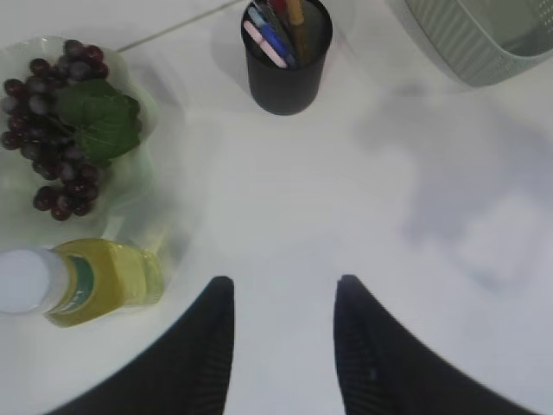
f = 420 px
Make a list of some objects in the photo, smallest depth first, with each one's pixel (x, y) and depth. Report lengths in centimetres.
yellow bottle: [80, 281], 27.7 cm
blue pen: [270, 35], 37.5 cm
pink pen: [255, 35], 37.6 cm
gray-green plastic basket: [485, 42], 41.1 cm
red grape bunch: [35, 129], 42.2 cm
black pen cup: [278, 91], 42.3 cm
pale green bowl: [130, 175], 45.3 cm

